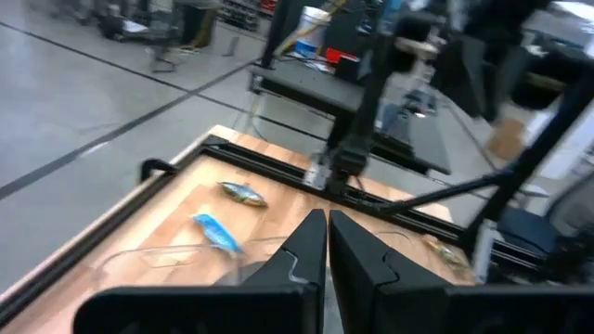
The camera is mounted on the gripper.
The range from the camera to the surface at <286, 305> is 0.03m.
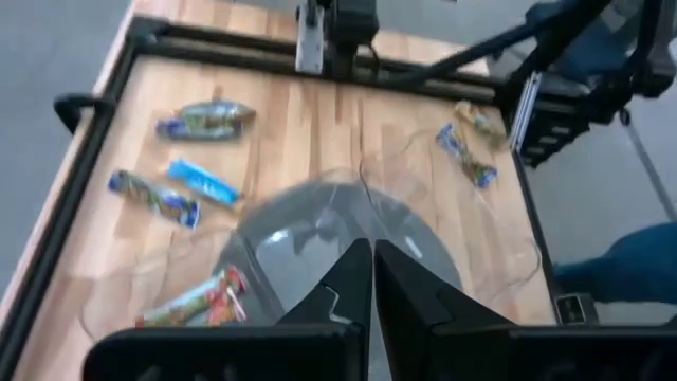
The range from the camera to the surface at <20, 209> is 1.21m.
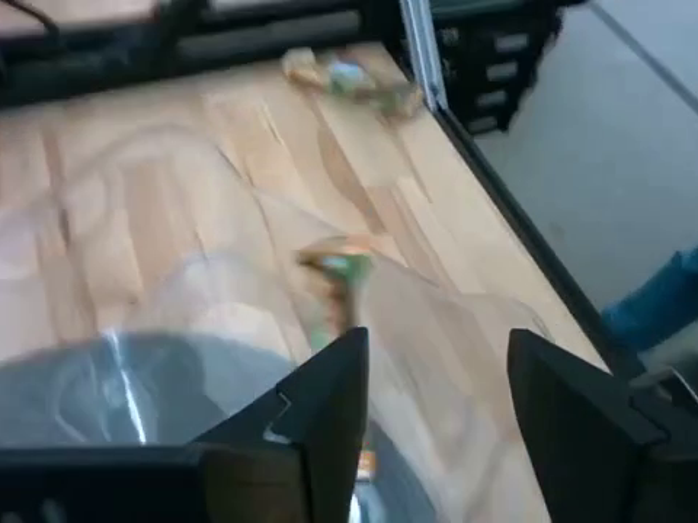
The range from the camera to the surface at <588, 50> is 1.88m.
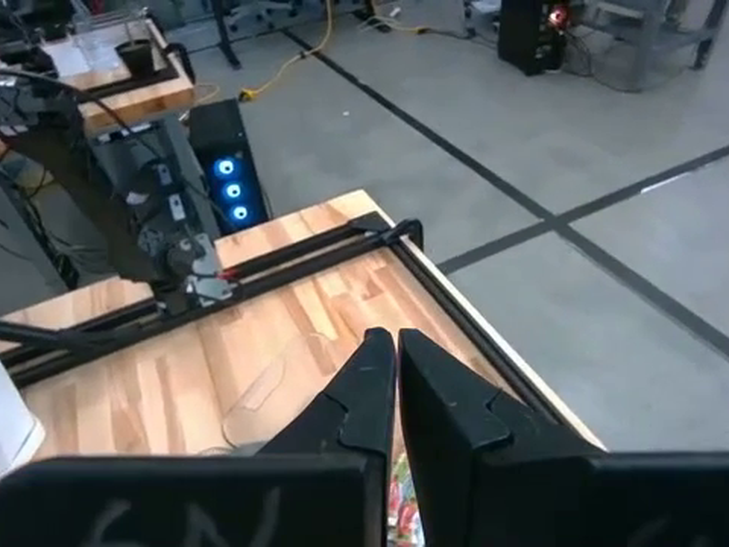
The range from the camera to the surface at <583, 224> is 2.22m.
